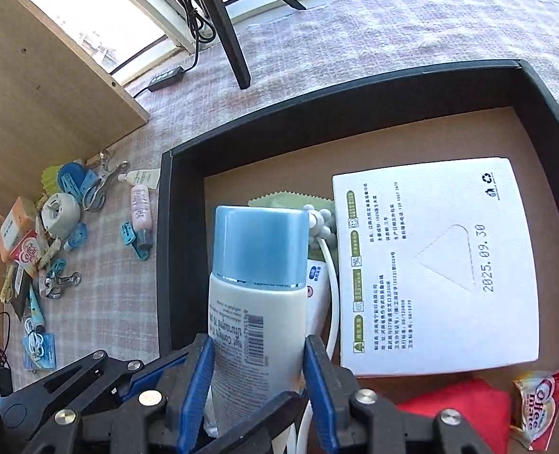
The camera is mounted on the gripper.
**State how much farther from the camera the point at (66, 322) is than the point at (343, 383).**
22.3 cm.

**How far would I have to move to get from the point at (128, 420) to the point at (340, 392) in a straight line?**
6.2 cm.

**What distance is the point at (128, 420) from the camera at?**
5.7 cm.

